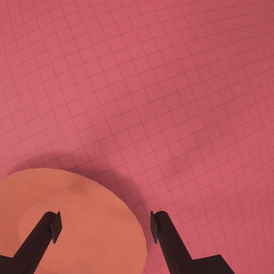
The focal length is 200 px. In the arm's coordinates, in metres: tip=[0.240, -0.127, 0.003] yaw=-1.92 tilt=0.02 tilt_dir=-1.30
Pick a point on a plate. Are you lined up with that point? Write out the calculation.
Plate: pixel (85, 220)
Where the gripper would land: (106, 204)
Offset right in the image ≈ -0.021 m
Offset up in the image ≈ -0.021 m
Image right, in the arm's axes = (cos(yaw), sin(yaw)) = (cos(-1.92), sin(-1.92)) = (-0.342, -0.940)
Image up, in the arm's axes = (-sin(yaw), cos(yaw)) = (0.940, -0.342)
Move = offset right × image right + offset up × image up = -0.021 × (-0.342, -0.940) + (-0.021) × (0.940, -0.342) = (-0.013, 0.027) m
New position = tip + move = (0.240, -0.127) + (-0.013, 0.027) = (0.227, -0.100) m
Distance to move = √((-0.013)² + 0.027²) = 0.030 m
Lined up (within 0.02 m)? 0.030 ≥ 0.02, so no
